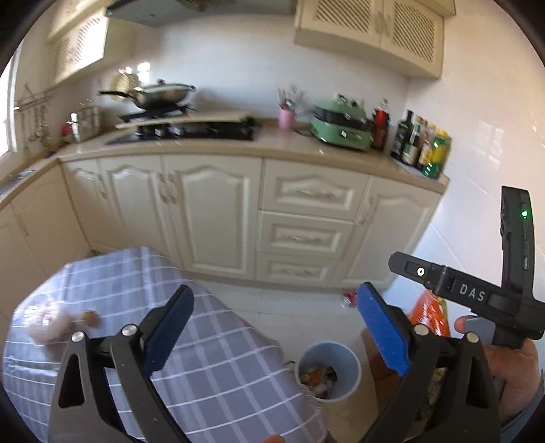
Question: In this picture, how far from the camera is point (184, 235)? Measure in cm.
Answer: 95.0 centimetres

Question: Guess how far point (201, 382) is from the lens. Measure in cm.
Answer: 19.0 centimetres

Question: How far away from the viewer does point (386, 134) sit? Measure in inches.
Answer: 36.1 inches

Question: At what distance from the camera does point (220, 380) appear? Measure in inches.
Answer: 7.7 inches

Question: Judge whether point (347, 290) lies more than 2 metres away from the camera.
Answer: no

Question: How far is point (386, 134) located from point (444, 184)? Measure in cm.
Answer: 40.9 centimetres

